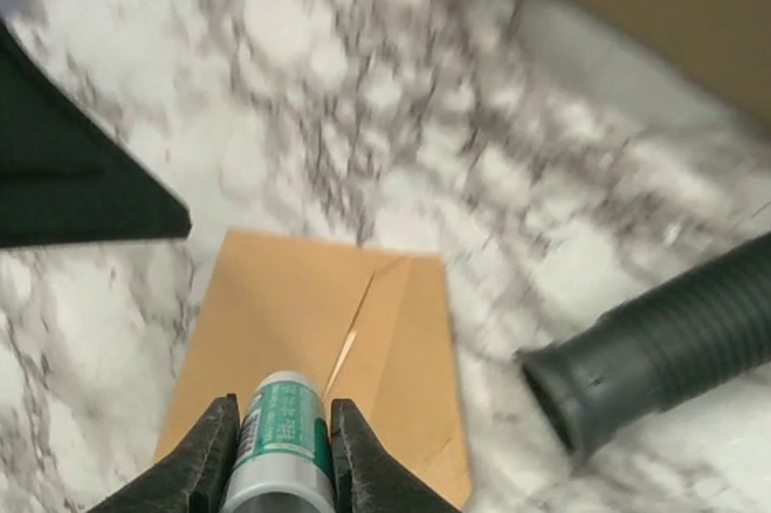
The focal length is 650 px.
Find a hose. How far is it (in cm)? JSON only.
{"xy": [763, 300], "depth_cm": 23.9}
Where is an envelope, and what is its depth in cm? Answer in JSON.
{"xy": [351, 316], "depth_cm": 33.6}
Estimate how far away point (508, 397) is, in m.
0.301
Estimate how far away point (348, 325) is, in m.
0.336
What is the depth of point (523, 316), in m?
0.310
